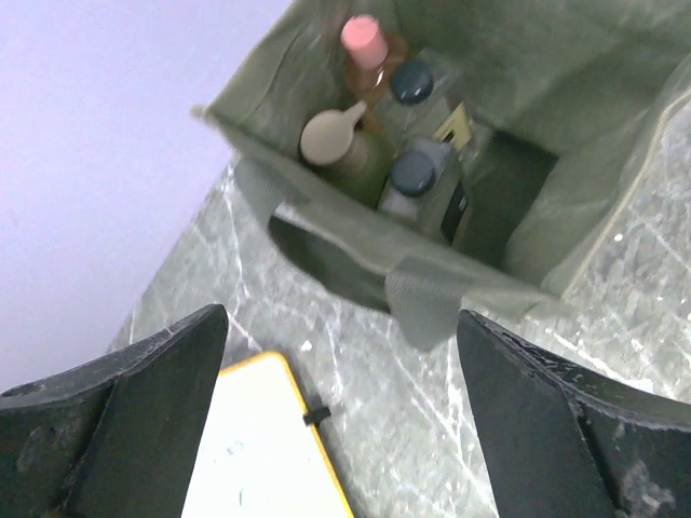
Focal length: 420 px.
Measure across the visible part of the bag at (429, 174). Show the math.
Actual size ≈ 21.1 cm
Edge pixels: (234, 174), (645, 174)
Apparent size = 645 − 234 = 411 px
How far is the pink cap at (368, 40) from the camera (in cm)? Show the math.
Actual size ≈ 3.3 cm
Edge pixels: (346, 50), (383, 34)
Apparent size = √((383 − 346)² + (50 − 34)²) = 40 px
Depth = focal length × actual size / apparent size = 420 × 3.3 / 40 = 34.6 cm
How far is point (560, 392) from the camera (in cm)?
7.9
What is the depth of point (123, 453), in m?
0.083
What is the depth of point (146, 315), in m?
0.635
